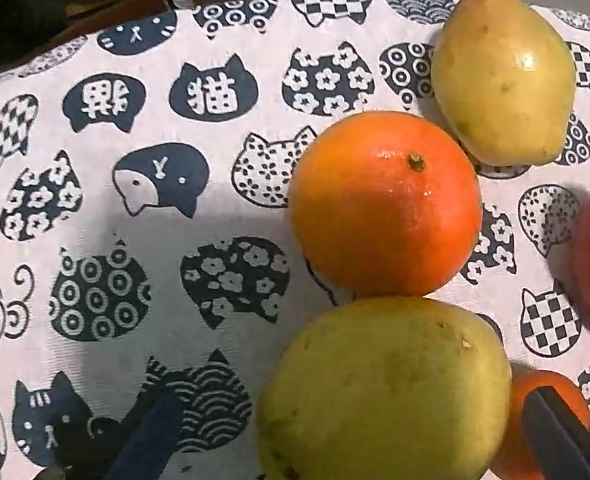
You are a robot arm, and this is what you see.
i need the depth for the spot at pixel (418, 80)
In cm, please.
It's roughly 18.5 cm from the lens.
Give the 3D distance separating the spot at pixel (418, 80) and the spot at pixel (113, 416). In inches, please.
Somewhere around 7.5 in.
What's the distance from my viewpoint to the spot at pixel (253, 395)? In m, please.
Roughly 0.139 m from the viewpoint.
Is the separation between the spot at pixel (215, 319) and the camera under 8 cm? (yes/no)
no
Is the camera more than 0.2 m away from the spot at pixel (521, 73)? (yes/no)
no
